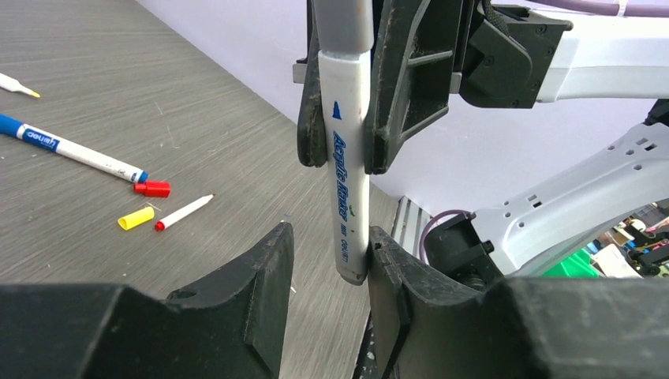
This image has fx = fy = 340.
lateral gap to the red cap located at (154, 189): 18 cm left
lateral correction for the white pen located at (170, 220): 16 cm left
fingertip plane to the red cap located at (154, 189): 14 cm
